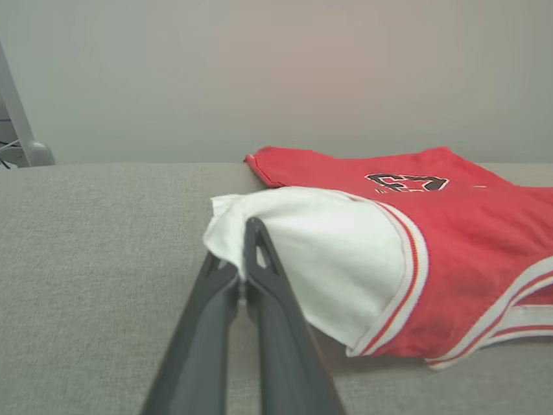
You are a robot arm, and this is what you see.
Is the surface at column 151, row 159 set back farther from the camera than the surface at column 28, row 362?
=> yes
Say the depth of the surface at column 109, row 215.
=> 0.275 m
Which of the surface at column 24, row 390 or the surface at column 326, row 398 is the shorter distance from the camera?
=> the surface at column 326, row 398
